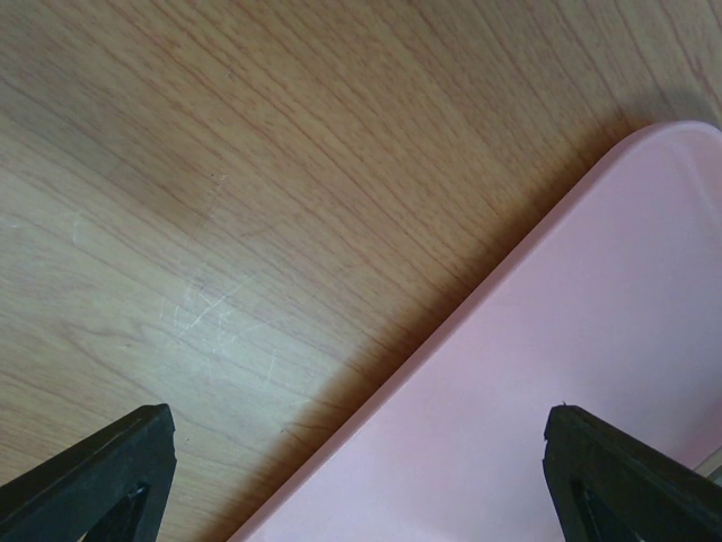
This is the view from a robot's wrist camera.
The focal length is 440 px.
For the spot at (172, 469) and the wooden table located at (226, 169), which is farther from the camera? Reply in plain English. My answer is the wooden table located at (226, 169).
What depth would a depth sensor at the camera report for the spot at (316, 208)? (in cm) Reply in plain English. 14 centimetres.
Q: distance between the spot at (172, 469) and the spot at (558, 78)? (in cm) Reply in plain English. Approximately 15 centimetres.
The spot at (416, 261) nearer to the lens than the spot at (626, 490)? No
